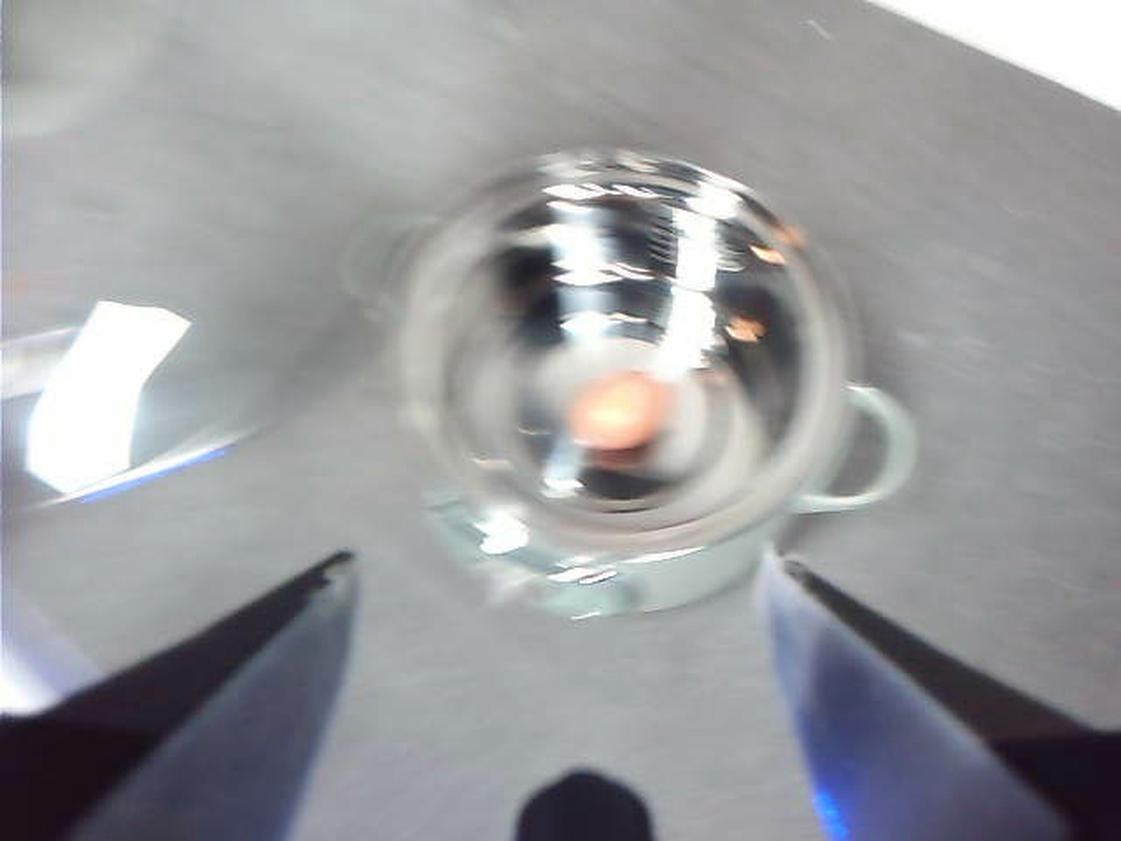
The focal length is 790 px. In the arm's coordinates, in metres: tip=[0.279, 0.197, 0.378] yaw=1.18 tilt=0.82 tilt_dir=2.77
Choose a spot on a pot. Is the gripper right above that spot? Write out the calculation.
Pot: at (839, 314)
Going straight down, the gripper lands at: (574, 735)
Gap right in the image ≈ 0.133 m
Gap up in the image ≈ 0.191 m
Image right, in the arm's axes = (cos(yaw), sin(yaw)) = (cos(1.18), sin(1.18)) = (0.381, 0.925)
Image up, in the arm's axes = (-sin(yaw), cos(yaw)) = (-0.925, 0.381)
Move = gap right × image right + gap up × image up = 0.133 × (0.381, 0.925) + 0.191 × (-0.925, 0.381) = (-0.126, 0.196) m
New position = tip + move = (0.279, 0.197) + (-0.126, 0.196) = (0.153, 0.393) m
Length of the move = √((-0.126)² + 0.196²) = 0.233 m
Lined up (within 0.02 m)? 0.233 ≥ 0.02, so no
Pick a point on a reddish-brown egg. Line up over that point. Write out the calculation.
Reddish-brown egg: at (620, 410)
Going straight down, the gripper lands at: (574, 735)
Gap right in the image ≈ 0.025 m
Gap up in the image ≈ 0.168 m
Image right, in the arm's axes = (cos(yaw), sin(yaw)) = (cos(1.18), sin(1.18)) = (0.381, 0.925)
Image up, in the arm's axes = (-sin(yaw), cos(yaw)) = (-0.925, 0.381)
Move = gap right × image right + gap up × image up = 0.025 × (0.381, 0.925) + 0.168 × (-0.925, 0.381) = (-0.146, 0.087) m
New position = tip + move = (0.279, 0.197) + (-0.146, 0.087) = (0.133, 0.284) m
Length of the move = √((-0.146)² + 0.087²) = 0.170 m
Lined up already (within 0.02 m)? 0.170 ≥ 0.02, so no
